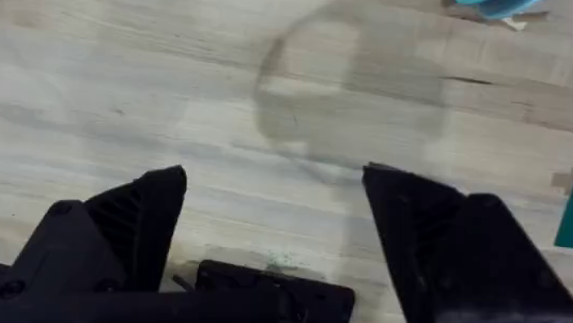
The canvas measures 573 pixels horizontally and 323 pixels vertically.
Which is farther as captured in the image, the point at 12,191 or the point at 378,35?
the point at 12,191

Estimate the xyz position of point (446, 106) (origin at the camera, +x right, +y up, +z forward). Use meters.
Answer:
(0.172, 0.060, 0.426)

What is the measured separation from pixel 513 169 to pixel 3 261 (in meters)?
0.644

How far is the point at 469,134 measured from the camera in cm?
43.5

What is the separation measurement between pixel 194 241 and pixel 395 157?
0.263 meters

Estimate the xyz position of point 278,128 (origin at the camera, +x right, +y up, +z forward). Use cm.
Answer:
(-0.9, 3.7, 44.1)

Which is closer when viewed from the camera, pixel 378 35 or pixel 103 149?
pixel 378 35

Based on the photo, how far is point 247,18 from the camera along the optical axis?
1.329 ft

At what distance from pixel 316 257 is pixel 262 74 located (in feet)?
0.762

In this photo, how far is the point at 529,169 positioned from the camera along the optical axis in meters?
0.445

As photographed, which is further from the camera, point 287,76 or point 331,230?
point 331,230

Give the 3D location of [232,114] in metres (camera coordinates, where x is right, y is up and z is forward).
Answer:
(-0.061, 0.053, 0.438)

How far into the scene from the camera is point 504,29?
40.0 cm

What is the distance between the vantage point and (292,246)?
0.486 m

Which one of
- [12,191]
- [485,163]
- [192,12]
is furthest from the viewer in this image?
[12,191]

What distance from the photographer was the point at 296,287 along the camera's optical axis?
49.4cm

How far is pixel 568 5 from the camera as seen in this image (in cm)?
39.1

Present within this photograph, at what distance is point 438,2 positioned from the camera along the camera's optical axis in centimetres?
39.4

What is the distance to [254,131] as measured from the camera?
1.452 feet

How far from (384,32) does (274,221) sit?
248 mm

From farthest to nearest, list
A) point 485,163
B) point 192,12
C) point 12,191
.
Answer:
point 12,191
point 485,163
point 192,12

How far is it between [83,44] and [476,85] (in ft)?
1.399

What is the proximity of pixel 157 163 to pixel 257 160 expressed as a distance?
4.67 inches
